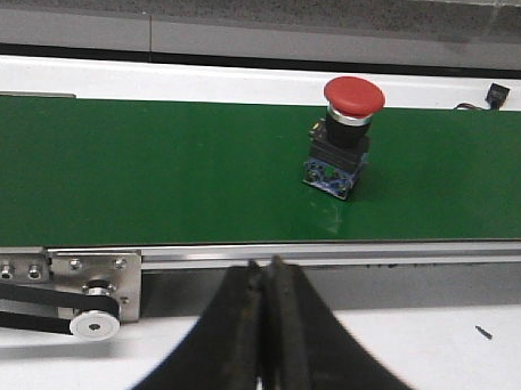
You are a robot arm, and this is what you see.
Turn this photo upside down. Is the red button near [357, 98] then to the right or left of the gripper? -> left
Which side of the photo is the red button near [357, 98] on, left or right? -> right
